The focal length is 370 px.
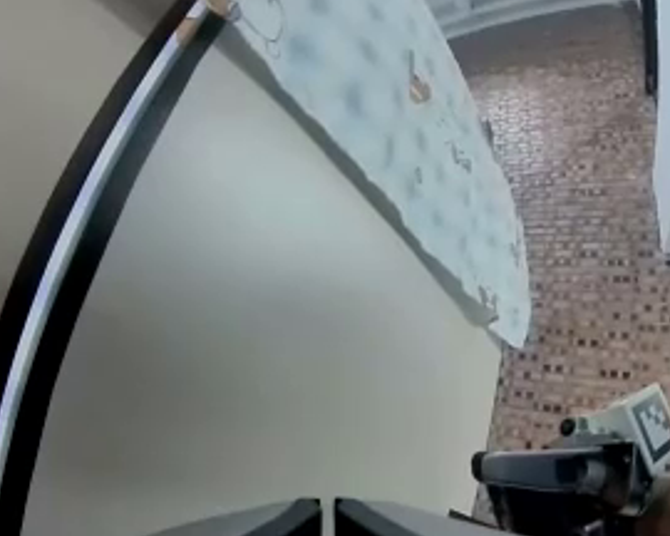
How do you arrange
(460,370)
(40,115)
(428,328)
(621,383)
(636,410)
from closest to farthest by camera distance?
(40,115), (636,410), (428,328), (460,370), (621,383)

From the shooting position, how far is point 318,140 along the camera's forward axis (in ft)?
1.083

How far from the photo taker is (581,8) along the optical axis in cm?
312.6

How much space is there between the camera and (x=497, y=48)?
11.478 ft

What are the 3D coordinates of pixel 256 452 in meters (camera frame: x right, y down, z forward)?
(-0.059, 0.139, 0.256)

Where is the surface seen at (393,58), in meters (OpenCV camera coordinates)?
(0.071, -0.258, 0.432)

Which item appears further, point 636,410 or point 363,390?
point 363,390

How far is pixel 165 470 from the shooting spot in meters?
0.197

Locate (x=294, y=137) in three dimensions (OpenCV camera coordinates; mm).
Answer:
(-34, -109, 306)

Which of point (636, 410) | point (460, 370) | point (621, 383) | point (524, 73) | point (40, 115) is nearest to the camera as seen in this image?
point (40, 115)

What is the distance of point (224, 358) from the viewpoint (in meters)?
0.241

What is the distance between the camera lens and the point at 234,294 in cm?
25.1

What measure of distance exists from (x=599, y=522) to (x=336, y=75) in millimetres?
448

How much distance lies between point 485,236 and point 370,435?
17.57 inches

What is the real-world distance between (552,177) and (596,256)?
73.6 centimetres

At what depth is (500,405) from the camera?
2.100 m

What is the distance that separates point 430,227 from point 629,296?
2.237 metres

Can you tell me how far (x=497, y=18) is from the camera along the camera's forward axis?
354.9 centimetres

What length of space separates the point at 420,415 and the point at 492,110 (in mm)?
3420

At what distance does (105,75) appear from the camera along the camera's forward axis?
0.619 feet

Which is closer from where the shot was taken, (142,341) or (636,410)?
(142,341)

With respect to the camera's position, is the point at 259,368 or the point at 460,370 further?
the point at 460,370

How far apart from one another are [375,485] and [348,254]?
268 millimetres
